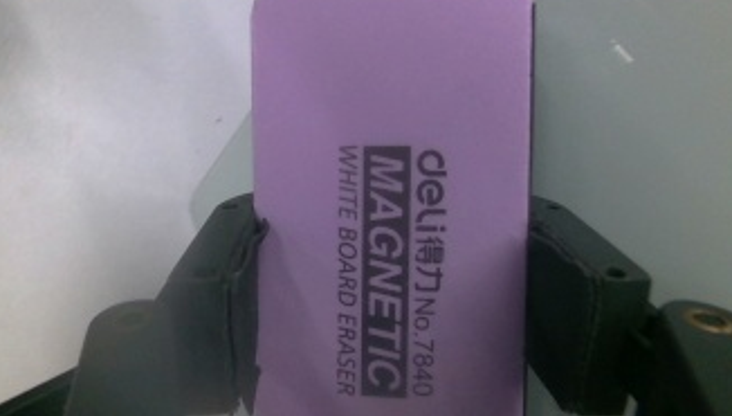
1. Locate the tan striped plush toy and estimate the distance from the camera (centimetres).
There isn't a tan striped plush toy in this view.
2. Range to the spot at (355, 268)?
around 8.8 cm
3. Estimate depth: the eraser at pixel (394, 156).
around 8.7 cm
